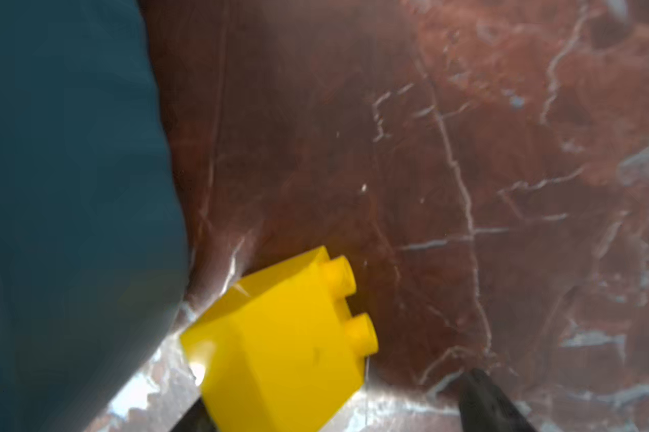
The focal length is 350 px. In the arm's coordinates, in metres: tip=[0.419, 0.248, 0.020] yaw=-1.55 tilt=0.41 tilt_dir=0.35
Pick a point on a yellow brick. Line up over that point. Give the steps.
Yellow brick: at (284, 355)
Going straight down, the gripper lands at: (343, 383)
Offset right in the image ≈ -0.011 m
Offset up in the image ≈ 0.017 m
Image right, in the arm's axes = (cos(yaw), sin(yaw)) = (cos(-1.55), sin(-1.55)) = (0.021, -1.000)
Image up, in the arm's axes = (-sin(yaw), cos(yaw)) = (1.000, 0.021)
Move = offset right × image right + offset up × image up = -0.011 × (0.021, -1.000) + 0.017 × (1.000, 0.021) = (0.017, 0.011) m
Goal = tip + move = (0.419, 0.248) + (0.017, 0.011) = (0.436, 0.259) m
Length of the move = √(0.017² + 0.011²) = 0.02025 m
Lined up already (within 0.02 m)? 0.02025 ≥ 0.02, so no
